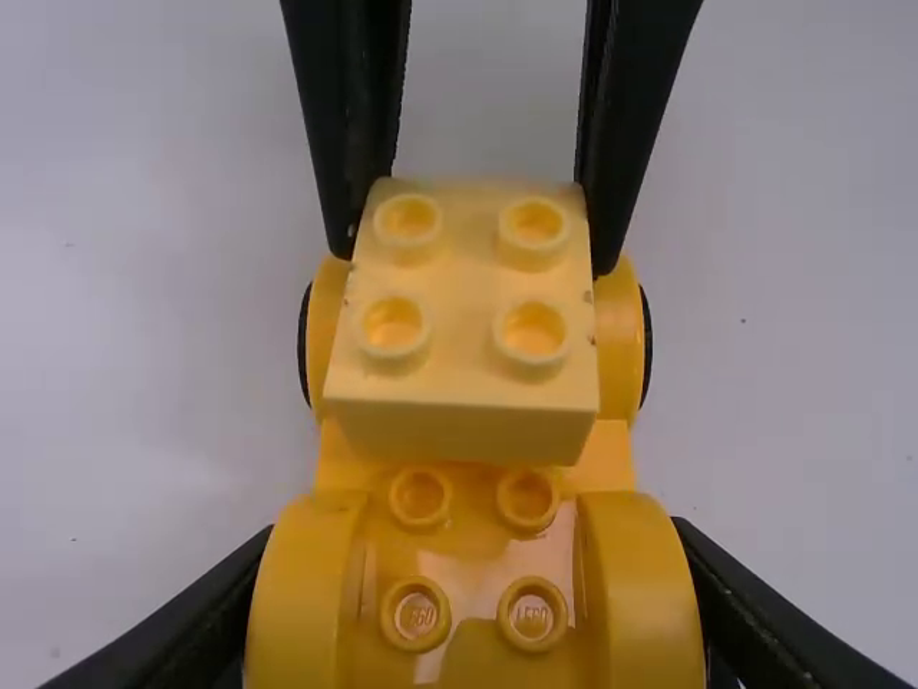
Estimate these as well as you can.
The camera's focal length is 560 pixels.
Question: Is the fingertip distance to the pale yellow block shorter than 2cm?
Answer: no

